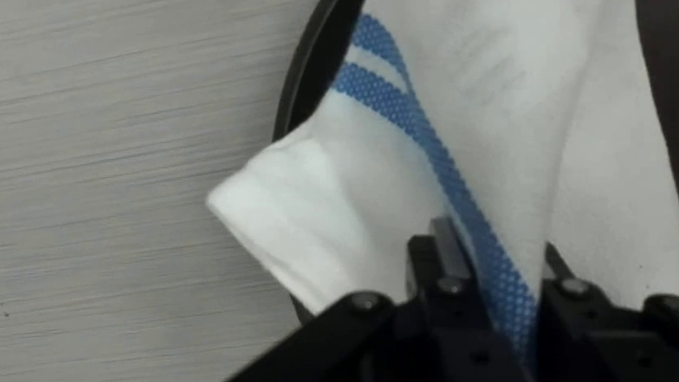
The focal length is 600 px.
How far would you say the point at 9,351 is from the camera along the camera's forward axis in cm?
37.9

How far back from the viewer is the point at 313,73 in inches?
10.36

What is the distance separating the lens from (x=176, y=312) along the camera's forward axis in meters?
0.354

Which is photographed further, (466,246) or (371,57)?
(371,57)

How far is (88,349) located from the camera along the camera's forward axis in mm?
370

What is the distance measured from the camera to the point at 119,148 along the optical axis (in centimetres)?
33.3

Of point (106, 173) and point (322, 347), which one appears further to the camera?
point (106, 173)

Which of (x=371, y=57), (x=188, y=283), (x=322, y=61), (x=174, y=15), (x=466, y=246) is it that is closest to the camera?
(x=466, y=246)

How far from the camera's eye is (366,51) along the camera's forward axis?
0.175 m

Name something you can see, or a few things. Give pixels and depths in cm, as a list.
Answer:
- towel (510, 47): 14.4 cm

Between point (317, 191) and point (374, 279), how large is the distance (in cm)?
3.4

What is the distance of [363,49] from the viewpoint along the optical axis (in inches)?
6.93

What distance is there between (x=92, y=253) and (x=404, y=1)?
10.36 inches

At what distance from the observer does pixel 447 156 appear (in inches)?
6.03

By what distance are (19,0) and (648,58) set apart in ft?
1.054

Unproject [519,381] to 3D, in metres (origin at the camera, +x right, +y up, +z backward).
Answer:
(0.028, -0.030, -0.091)

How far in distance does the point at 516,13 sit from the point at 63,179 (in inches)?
11.11

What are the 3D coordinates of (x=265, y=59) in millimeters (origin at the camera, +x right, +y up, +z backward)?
(-38, 68, -310)
